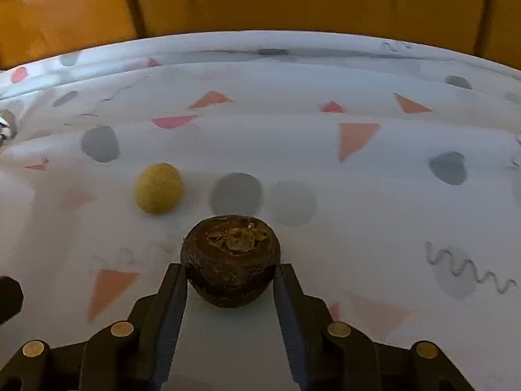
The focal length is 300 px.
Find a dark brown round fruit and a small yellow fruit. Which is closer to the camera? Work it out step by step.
Dark brown round fruit: at (230, 263), depth ≈ 11.3 cm
Small yellow fruit: at (159, 188), depth ≈ 15.7 cm
Compare the depths: 11.3 < 15.7
Closer: dark brown round fruit
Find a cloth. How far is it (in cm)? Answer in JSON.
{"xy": [433, 241], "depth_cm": 13.4}
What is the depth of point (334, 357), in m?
0.07
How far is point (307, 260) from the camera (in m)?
0.14
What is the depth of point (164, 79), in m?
0.25
